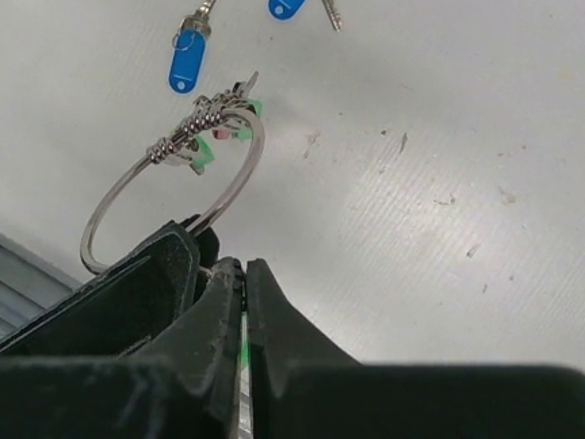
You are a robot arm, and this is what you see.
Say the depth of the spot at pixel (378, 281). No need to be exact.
About 42 cm
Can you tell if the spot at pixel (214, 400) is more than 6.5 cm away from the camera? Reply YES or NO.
NO
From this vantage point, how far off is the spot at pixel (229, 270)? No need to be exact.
About 13 cm
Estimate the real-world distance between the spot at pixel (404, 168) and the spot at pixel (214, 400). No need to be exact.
About 38 cm
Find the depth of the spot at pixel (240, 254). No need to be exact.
About 43 cm
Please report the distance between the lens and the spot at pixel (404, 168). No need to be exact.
About 41 cm
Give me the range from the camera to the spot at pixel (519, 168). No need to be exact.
About 40 cm
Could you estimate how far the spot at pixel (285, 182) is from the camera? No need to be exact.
About 41 cm
